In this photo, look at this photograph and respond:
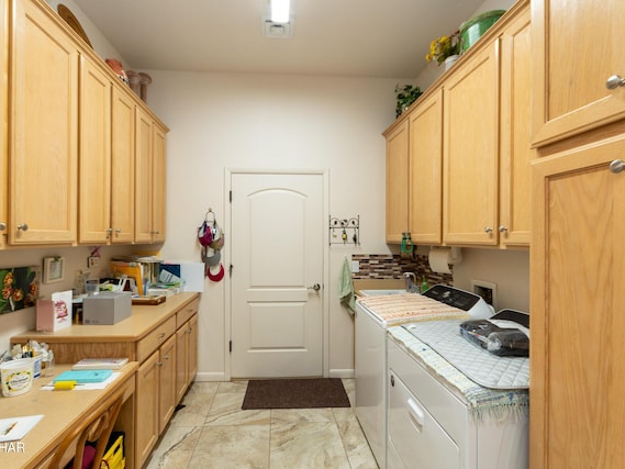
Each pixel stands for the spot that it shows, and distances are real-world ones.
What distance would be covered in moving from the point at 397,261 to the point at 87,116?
105 inches

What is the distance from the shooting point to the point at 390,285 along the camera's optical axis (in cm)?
297

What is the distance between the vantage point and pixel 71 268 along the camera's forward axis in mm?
1946

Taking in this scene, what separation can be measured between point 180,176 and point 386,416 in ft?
8.31

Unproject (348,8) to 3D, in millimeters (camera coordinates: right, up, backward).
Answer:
(243, 1546, -2091)

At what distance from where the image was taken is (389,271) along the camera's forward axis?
302 cm

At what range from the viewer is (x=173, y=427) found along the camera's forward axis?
7.05 feet

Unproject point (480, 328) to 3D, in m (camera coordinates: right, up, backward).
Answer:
(0.75, -0.42, -1.41)

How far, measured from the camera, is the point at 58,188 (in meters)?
1.40

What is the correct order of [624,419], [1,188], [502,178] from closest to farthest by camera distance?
1. [624,419]
2. [1,188]
3. [502,178]

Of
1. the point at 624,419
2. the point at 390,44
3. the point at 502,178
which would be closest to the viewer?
the point at 624,419

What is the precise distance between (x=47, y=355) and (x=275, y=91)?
8.60ft

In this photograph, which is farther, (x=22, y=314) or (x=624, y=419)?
(x=22, y=314)

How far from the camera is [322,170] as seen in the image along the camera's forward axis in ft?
9.67

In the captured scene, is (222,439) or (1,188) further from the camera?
(222,439)

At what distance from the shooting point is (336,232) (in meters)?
2.97

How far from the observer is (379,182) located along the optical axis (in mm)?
3031

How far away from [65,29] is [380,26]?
1995mm

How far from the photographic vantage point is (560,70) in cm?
83

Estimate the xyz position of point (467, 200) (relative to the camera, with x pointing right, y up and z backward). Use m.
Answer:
(0.84, 0.19, -1.71)

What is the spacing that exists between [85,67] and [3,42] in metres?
0.51

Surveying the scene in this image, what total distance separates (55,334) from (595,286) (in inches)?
87.0
